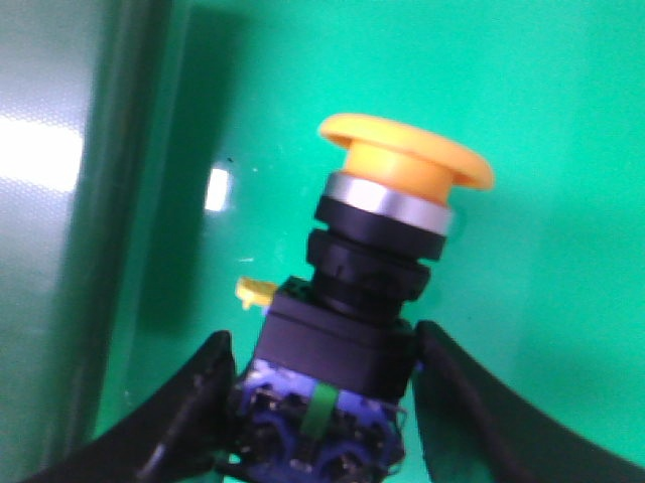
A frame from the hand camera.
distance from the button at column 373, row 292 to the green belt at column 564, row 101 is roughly 0.132 m
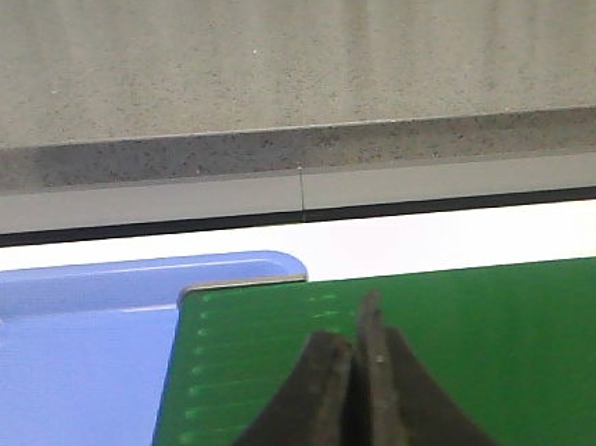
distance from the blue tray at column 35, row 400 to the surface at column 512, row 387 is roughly 0.299 m
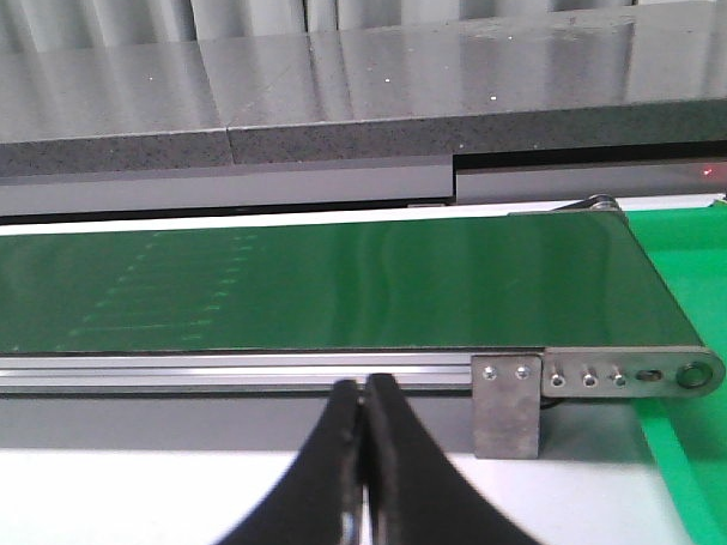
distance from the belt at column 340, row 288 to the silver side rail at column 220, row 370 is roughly 0.083 m
